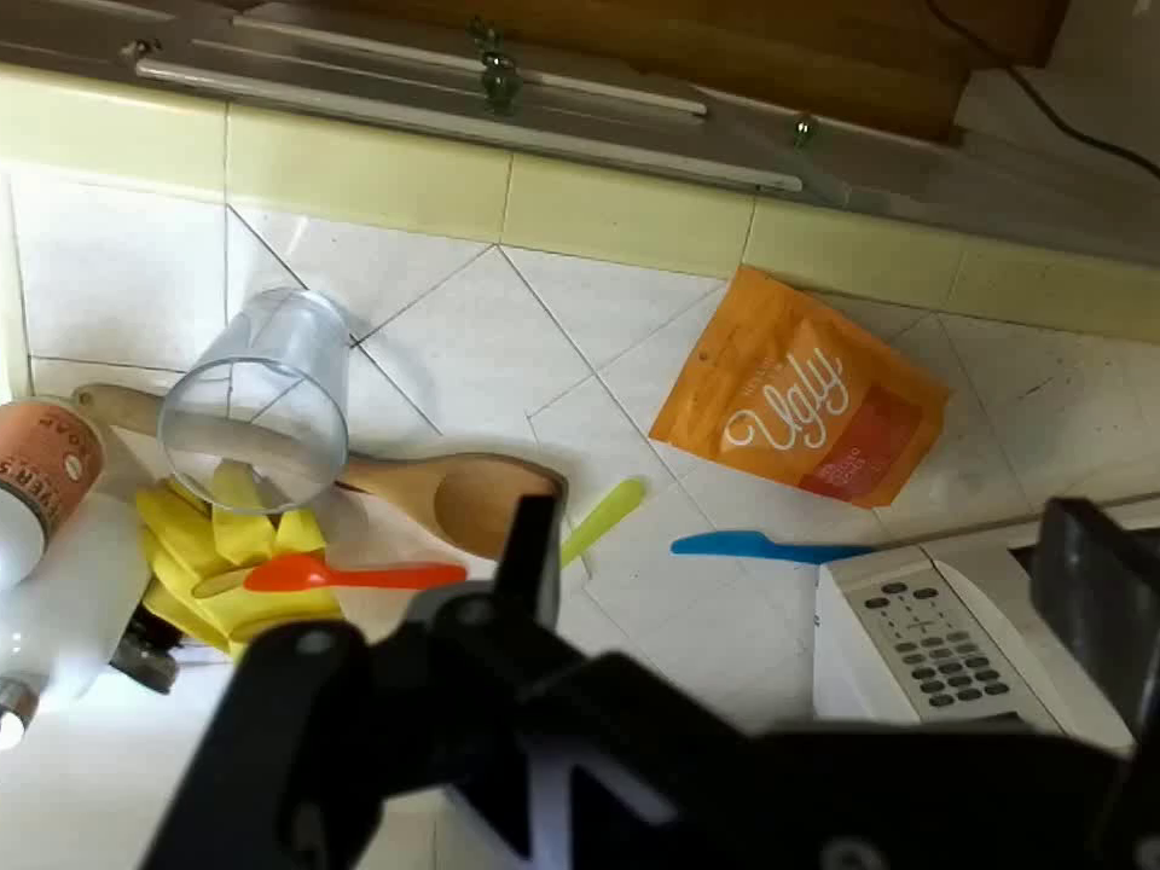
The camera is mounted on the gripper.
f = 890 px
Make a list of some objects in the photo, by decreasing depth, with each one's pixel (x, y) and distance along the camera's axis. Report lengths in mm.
blue plastic knife: [746, 544]; 680 mm
green plastic utensil: [630, 493]; 640 mm
orange snack pouch: [779, 386]; 607 mm
wooden spoon: [469, 502]; 597 mm
red plastic spoon: [293, 572]; 561 mm
clear glass cup: [257, 424]; 435 mm

